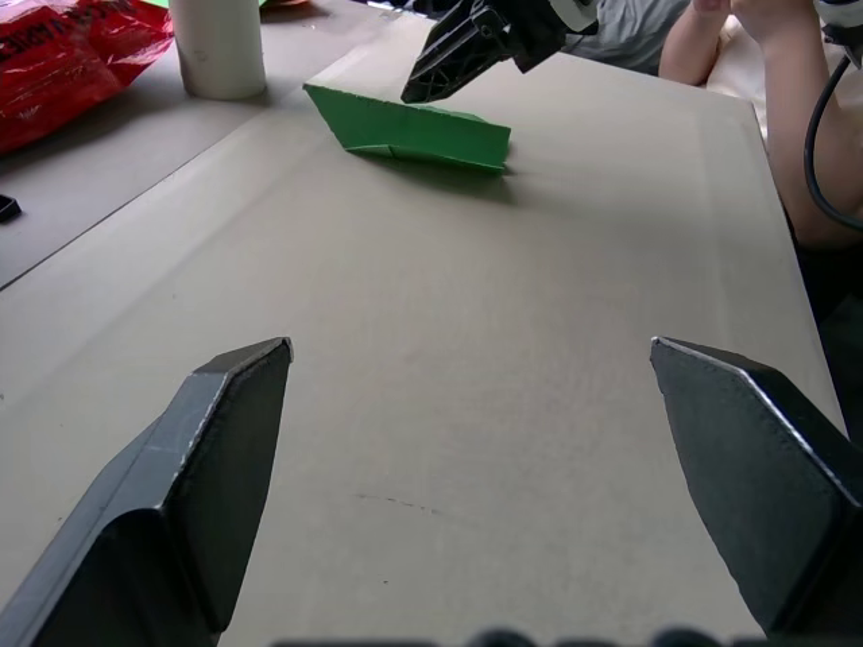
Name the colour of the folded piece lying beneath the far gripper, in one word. Green
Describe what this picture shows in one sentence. A gripper's two dark jaws are open over a pale tabletop, with a folded green piece, another black gripper, a white cylinder, a red plastic bag and a person's arms farther back.
How far should the jaws open to grab the object located at 406,128? Round it. Write numbers in words. three centimetres
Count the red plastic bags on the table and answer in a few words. One red bag
How long is the object located at 406,128 please? Round it. Write numbers in words. thirteen centimetres
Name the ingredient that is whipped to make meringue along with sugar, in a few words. Egg whites
